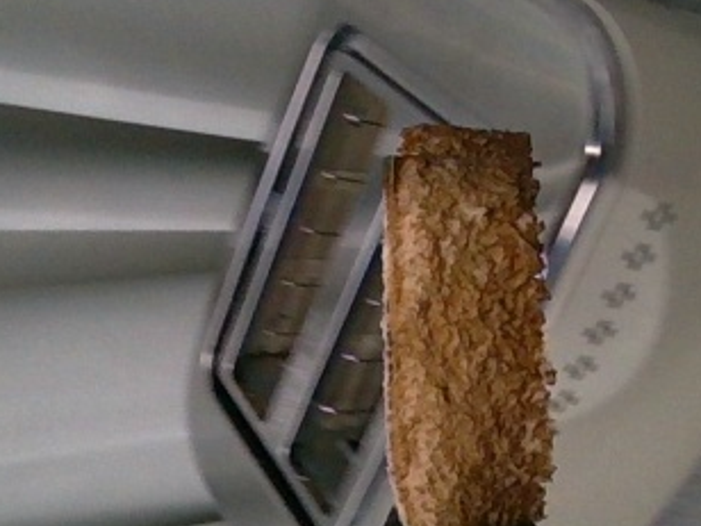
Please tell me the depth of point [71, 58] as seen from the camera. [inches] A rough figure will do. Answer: approx. 15 inches
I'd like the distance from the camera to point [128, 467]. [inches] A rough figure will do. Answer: approx. 21 inches
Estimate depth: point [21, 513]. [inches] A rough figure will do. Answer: approx. 21 inches
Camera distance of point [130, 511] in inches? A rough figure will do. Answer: approx. 22 inches
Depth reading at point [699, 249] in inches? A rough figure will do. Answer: approx. 11 inches
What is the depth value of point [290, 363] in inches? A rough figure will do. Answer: approx. 14 inches
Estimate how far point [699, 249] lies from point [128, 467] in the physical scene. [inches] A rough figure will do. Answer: approx. 15 inches
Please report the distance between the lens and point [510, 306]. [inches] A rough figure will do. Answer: approx. 4 inches
